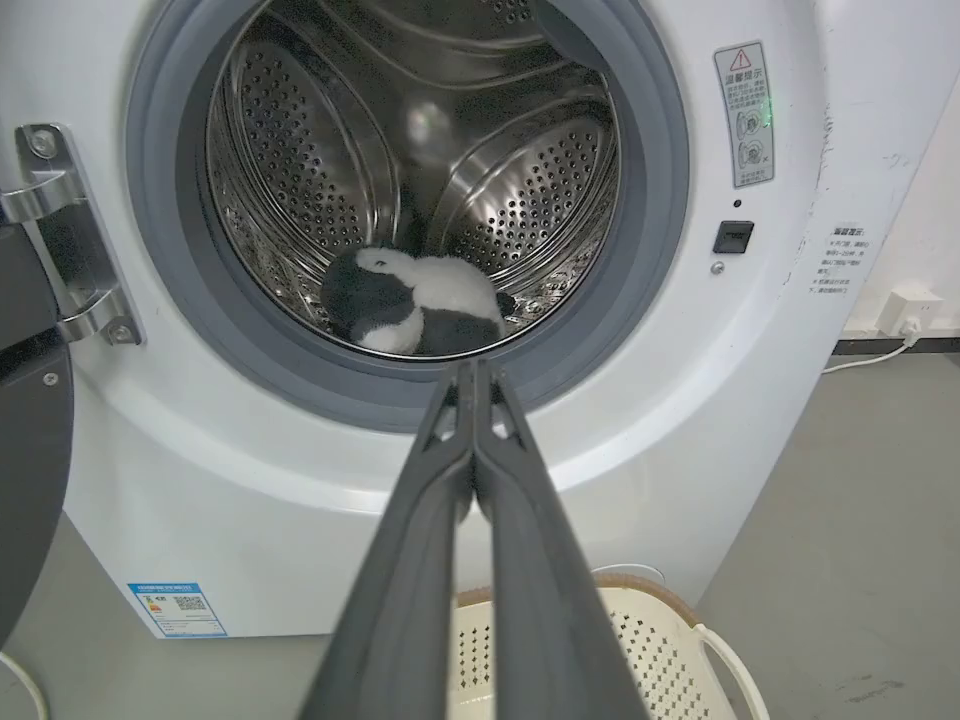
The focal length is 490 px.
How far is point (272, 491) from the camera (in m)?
0.400
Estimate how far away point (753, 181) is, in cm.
29.9
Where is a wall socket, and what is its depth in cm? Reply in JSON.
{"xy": [914, 303], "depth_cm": 95.9}
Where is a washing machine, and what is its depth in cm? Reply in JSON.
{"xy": [127, 158], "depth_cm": 26.9}
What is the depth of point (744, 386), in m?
0.365
